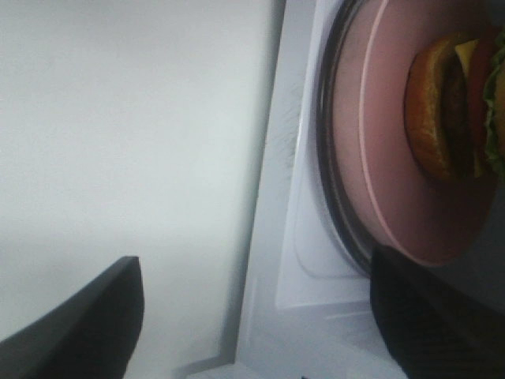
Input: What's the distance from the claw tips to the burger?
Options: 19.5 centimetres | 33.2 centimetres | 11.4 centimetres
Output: 19.5 centimetres
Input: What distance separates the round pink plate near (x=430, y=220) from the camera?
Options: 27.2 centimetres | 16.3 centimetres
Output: 27.2 centimetres
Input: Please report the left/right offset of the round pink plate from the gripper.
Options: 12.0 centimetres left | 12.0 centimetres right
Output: 12.0 centimetres right
